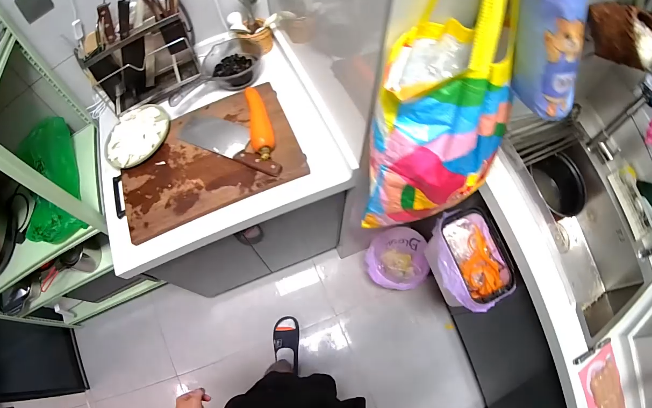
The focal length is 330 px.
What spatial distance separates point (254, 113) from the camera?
74.7 cm

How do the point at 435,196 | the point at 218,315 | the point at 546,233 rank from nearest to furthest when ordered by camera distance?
the point at 435,196 < the point at 546,233 < the point at 218,315

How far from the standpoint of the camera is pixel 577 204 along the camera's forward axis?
870 mm

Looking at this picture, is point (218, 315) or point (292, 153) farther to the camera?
point (218, 315)

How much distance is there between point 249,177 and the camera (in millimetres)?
721

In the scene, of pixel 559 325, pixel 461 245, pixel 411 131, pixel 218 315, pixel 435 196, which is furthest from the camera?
pixel 218 315

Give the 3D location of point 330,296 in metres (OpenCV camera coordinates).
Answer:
(0.020, 0.420, 1.475)

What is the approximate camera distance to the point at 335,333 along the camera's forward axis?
4.654ft

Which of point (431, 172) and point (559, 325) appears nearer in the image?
point (431, 172)

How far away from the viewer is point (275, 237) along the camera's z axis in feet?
4.886

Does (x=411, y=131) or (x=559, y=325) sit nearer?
(x=411, y=131)

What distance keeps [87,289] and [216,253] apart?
2.361ft

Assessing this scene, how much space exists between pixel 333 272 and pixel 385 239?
11.86 inches

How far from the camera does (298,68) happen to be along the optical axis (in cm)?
87.1

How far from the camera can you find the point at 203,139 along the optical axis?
1.169 meters

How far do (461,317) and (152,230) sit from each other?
122.6cm

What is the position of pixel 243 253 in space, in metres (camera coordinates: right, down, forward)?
(-0.332, 0.193, 1.294)

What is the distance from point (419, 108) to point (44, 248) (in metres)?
1.043

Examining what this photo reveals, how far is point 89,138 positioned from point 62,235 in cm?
34.4

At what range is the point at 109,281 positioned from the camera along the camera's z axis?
1.264 m

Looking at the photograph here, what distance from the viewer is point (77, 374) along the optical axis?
3.932 ft

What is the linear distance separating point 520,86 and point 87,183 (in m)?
1.046

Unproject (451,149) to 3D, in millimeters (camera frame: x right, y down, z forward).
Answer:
(179, -82, 449)
